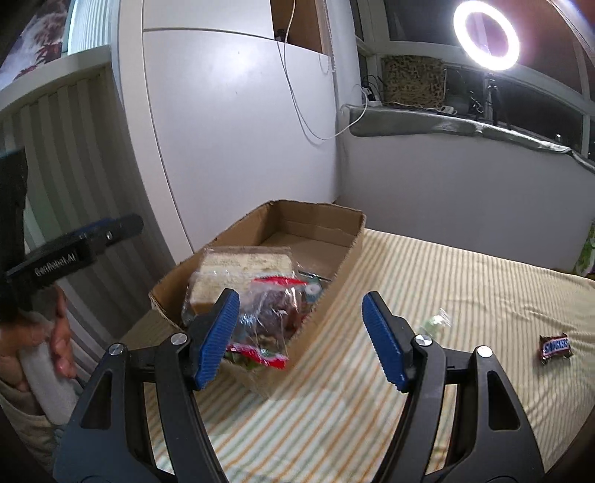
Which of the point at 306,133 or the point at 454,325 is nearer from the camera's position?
the point at 454,325

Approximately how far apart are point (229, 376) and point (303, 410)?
7.8 centimetres

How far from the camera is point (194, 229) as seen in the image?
1.086 ft

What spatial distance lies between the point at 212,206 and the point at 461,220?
74.0cm

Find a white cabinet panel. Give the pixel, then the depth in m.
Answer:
(241, 130), 0.373 m

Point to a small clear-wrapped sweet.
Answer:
[434, 321]

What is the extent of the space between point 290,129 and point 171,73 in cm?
32.0

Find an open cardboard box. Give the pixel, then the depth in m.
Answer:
(316, 219), 0.351 m

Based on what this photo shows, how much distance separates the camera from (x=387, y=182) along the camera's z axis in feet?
2.35

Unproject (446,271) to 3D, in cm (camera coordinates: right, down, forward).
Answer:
(20.4, 5.0, 26.7)

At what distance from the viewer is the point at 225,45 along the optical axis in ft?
0.90

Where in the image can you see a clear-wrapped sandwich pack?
(244, 265)

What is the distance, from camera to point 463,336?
7.12 inches

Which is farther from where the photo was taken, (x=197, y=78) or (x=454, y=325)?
(x=197, y=78)

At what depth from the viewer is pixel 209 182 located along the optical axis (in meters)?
0.34

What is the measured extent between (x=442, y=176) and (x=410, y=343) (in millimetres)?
707

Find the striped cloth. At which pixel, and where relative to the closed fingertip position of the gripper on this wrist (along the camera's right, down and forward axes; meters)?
[446,282], offset (0.194, 0.025, 0.122)

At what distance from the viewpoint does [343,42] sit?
0.61 m

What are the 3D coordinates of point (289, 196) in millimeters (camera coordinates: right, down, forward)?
(-21, -94, 556)

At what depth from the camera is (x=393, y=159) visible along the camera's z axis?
66.4 centimetres

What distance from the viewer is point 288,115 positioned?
478mm
